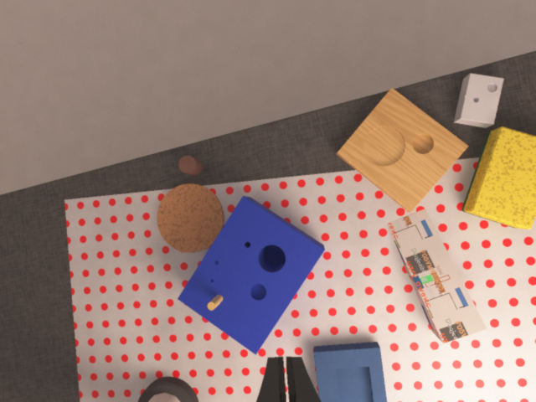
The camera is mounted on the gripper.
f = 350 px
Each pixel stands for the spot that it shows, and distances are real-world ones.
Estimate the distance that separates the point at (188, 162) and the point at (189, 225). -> ~9.5 centimetres.
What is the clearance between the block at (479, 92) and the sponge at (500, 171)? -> ~0.7 centimetres.
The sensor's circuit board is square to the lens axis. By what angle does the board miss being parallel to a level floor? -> ~7°.
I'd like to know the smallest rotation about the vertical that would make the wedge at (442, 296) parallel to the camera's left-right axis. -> ~68°.
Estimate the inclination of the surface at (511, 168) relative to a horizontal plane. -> ~0°.
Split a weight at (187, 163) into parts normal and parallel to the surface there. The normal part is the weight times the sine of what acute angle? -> ~90°.
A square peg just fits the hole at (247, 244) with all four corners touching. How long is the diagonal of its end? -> ~0.8 centimetres.
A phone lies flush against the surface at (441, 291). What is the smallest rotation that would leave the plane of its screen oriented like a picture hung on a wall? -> ~76°.
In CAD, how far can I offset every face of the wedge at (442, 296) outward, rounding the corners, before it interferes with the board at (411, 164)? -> ~0.4 centimetres.
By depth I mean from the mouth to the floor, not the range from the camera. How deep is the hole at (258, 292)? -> ~0.9 centimetres.
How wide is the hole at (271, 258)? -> ~3.5 centimetres.
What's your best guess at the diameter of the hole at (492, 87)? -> ~1.2 centimetres.
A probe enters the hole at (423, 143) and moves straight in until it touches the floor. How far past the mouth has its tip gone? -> ~0.8 centimetres.
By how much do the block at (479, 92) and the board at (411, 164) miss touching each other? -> ~1.9 centimetres.
